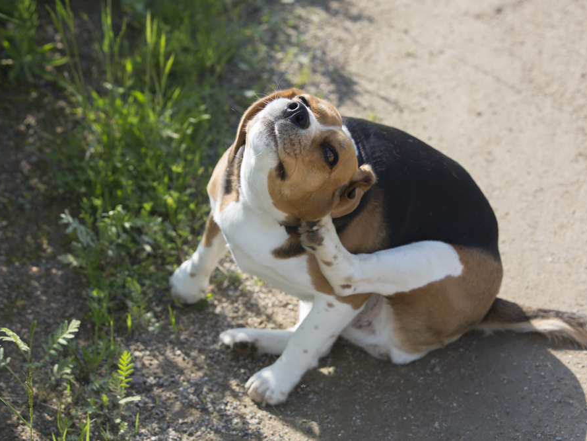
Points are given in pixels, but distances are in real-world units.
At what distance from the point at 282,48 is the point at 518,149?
286cm

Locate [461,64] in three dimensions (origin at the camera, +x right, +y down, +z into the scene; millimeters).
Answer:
(2003, -1853, 5981)

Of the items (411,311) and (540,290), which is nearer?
(411,311)

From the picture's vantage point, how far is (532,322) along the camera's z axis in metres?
3.37

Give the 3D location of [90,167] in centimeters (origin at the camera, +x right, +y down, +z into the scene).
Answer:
(-170, -44, 425)

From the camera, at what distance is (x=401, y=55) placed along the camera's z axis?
612 cm

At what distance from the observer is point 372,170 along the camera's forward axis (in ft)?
9.24

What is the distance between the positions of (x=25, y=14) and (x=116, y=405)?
3.61 metres

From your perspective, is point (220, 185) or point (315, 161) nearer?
point (315, 161)

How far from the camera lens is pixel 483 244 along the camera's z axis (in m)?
3.15

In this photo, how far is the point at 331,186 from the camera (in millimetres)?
2491

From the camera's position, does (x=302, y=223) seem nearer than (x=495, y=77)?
Yes

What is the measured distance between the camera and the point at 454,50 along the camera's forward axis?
615cm

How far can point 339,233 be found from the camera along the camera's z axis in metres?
2.90

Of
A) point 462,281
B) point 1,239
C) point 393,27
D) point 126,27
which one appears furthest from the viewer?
point 393,27

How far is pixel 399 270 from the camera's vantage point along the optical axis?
2911mm

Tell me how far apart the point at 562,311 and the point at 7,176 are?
435 centimetres

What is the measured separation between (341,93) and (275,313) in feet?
9.08

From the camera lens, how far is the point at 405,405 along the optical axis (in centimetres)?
318

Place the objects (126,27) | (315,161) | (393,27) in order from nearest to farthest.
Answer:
(315,161) < (126,27) < (393,27)

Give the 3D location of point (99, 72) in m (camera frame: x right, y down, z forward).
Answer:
(-1.94, -1.48, 5.09)

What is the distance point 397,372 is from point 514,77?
4.04 m

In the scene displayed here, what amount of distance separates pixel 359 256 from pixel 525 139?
128 inches
